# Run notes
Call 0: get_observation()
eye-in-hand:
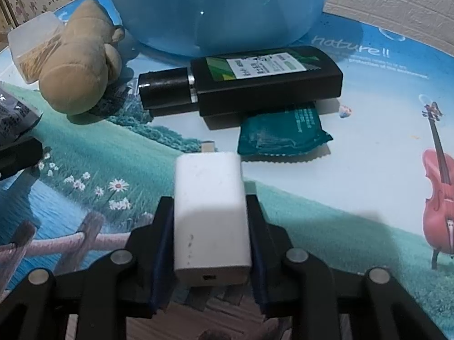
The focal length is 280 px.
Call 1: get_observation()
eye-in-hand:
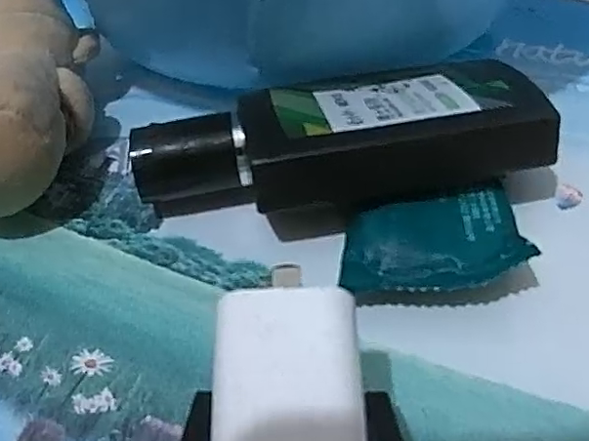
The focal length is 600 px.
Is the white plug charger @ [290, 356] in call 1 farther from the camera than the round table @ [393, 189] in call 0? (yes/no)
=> No
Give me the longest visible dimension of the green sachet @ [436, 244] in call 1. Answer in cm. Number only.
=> 4.9
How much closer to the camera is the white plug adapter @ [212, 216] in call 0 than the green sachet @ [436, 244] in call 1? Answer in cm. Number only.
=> 5.9
